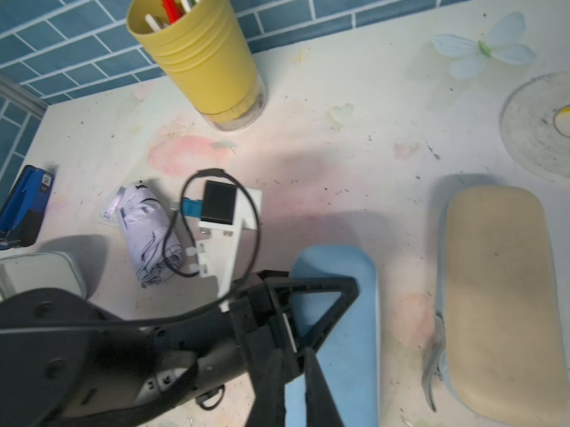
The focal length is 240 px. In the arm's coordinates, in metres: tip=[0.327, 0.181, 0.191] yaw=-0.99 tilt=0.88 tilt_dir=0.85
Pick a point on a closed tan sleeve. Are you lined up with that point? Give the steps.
Closed tan sleeve: pixel (500, 296)
Where the gripper would land if lowered straight down: (323, 344)
Gap right in the image: about 0.134 m
Gap up in the image: about 0.033 m
Image right, in the arm's axes = (cos(yaw), sin(yaw)) = (cos(-0.99), sin(-0.99)) = (0.549, -0.836)
Image up, in the arm's axes = (-sin(yaw), cos(yaw)) = (0.836, 0.549)
Move = gap right * image right + gap up * image up = 0.134 * (0.549, -0.836) + 0.033 * (0.836, 0.549) = (0.101, -0.094) m
Target = tip + move = (0.327, 0.181) + (0.101, -0.094) = (0.428, 0.087) m
Length of the move = sqrt(0.101^2 + (-0.094)^2) = 0.138 m
Lined up (within 0.02 m)? 0.138 >= 0.02, so no
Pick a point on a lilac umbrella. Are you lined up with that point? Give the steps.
Lilac umbrella: pixel (149, 236)
Where the gripper would land if lowered straight down: (323, 344)
Gap right in the image: about -0.247 m
Gap up in the image: about 0.113 m
Image right, in the arm's axes = (cos(yaw), sin(yaw)) = (cos(-0.99), sin(-0.99)) = (0.549, -0.836)
Image up, in the arm's axes = (-sin(yaw), cos(yaw)) = (0.836, 0.549)
Move = gap right * image right + gap up * image up = -0.247 * (0.549, -0.836) + 0.113 * (0.836, 0.549) = (-0.041, 0.269) m
Target = tip + move = (0.327, 0.181) + (-0.041, 0.269) = (0.286, 0.450) m
Length of the move = sqrt((-0.041)^2 + 0.269^2) = 0.272 m
Lined up (within 0.02 m)? 0.272 >= 0.02, so no
